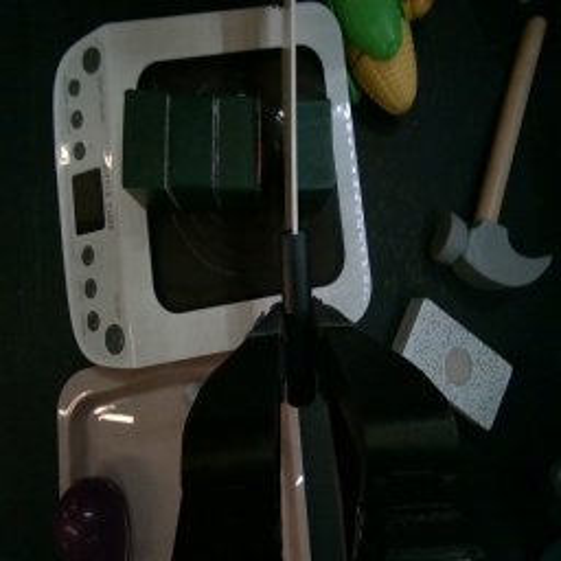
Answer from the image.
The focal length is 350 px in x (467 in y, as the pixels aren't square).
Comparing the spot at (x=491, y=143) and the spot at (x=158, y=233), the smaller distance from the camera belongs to the spot at (x=158, y=233).
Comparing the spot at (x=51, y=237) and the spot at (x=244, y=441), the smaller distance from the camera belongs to the spot at (x=244, y=441).
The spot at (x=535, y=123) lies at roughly eleven inches from the camera.
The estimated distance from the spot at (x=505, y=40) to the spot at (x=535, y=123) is two inches.
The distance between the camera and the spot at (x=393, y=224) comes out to ten inches.
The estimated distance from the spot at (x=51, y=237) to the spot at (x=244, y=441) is nine inches.
